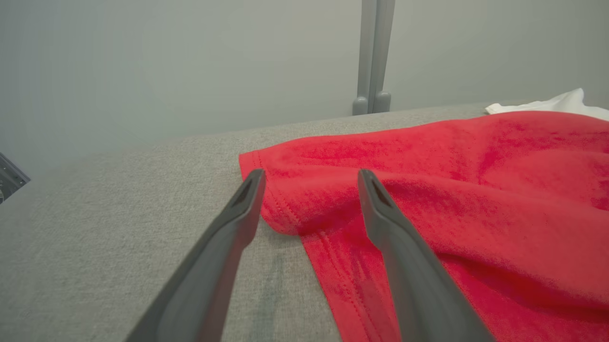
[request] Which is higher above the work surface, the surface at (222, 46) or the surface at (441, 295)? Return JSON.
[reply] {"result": "surface at (441, 295)"}
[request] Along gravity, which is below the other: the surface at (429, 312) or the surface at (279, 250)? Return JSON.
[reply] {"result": "surface at (279, 250)"}
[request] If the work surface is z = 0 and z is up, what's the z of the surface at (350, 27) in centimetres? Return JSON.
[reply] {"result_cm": 3.9}
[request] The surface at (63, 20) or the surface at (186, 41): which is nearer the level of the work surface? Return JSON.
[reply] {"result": "surface at (186, 41)"}
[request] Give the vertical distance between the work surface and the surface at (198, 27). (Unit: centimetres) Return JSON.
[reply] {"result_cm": 7.7}
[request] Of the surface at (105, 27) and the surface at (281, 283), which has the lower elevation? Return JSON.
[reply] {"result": "surface at (281, 283)"}
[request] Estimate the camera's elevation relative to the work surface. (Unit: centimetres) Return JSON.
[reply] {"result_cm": 13.8}
